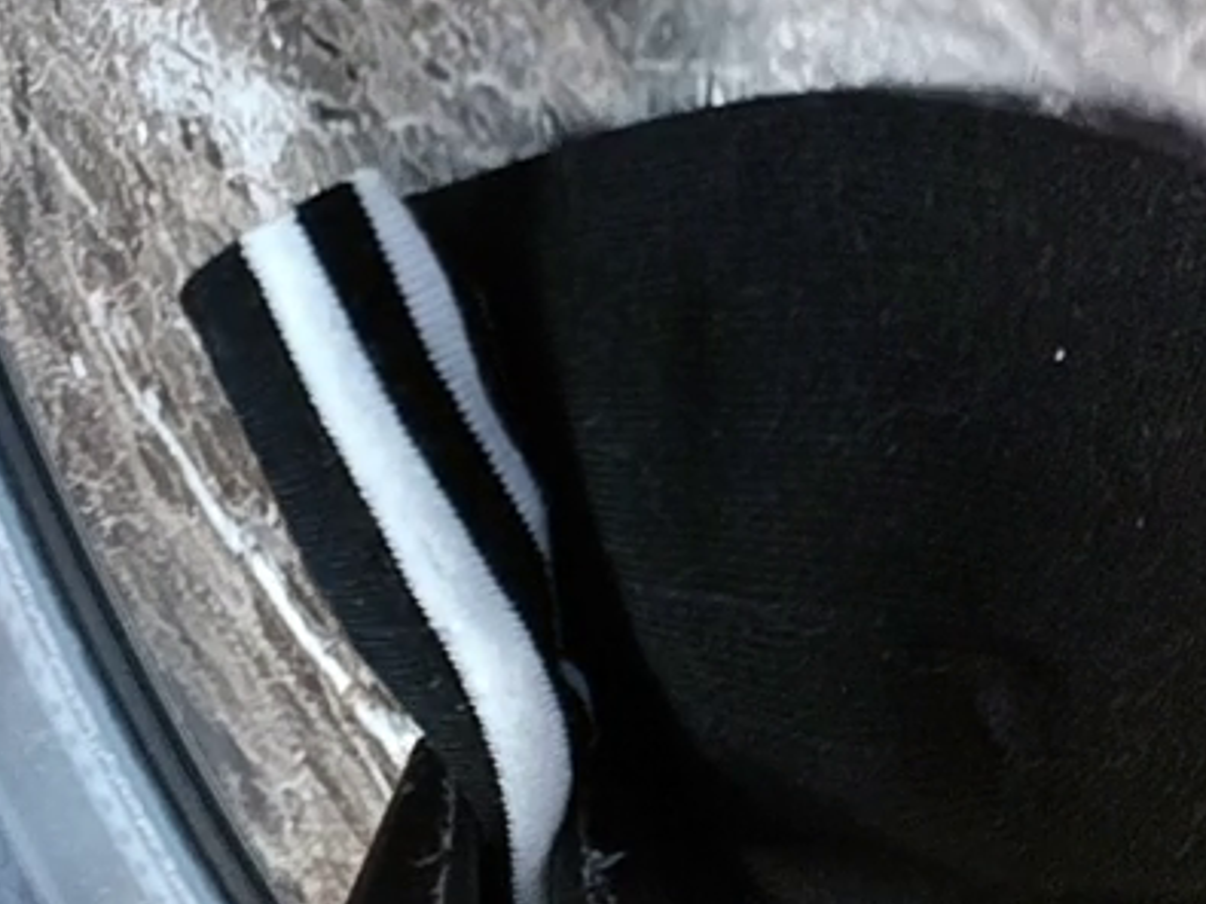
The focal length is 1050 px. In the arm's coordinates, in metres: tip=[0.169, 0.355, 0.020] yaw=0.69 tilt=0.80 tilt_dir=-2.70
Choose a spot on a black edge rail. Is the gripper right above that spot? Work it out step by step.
Black edge rail: at (209, 829)
Spot straight below the gripper: (587, 781)
Error right in the image ~ -0.114 m
Error up in the image ~ -0.094 m
Image right, in the arm's axes = (cos(yaw), sin(yaw)) = (cos(0.69), sin(0.69)) = (0.771, 0.637)
Image up, in the arm's axes = (-sin(yaw), cos(yaw)) = (-0.637, 0.771)
Move = error right * image right + error up * image up = -0.114 * (0.771, 0.637) + (-0.094) * (-0.637, 0.771) = (-0.028, -0.145) m
New position = tip + move = (0.169, 0.355) + (-0.028, -0.145) = (0.141, 0.210) m
Distance to move = sqrt((-0.028)**2 + (-0.145)**2) = 0.148 m
Lined up (within 0.02 m)? 0.148 >= 0.02, so no
